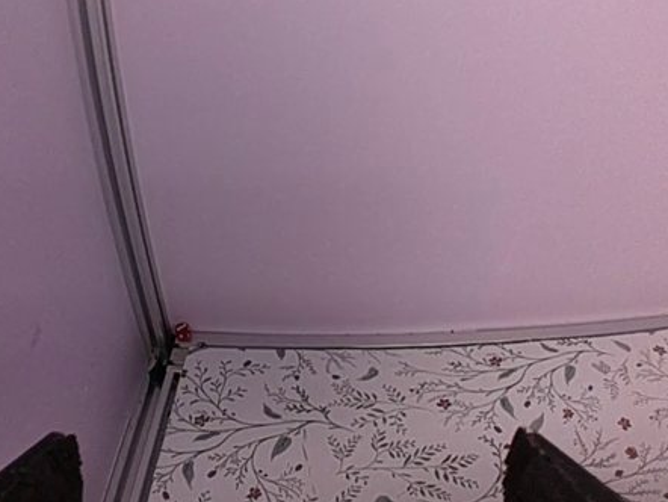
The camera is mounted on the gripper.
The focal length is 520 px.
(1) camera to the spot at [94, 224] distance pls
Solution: About 476mm
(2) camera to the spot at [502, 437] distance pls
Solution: About 499mm
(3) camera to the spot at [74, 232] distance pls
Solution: About 433mm
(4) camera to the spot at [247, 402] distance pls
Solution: About 539mm
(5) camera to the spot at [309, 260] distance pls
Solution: About 581mm
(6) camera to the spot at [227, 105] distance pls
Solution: About 476mm
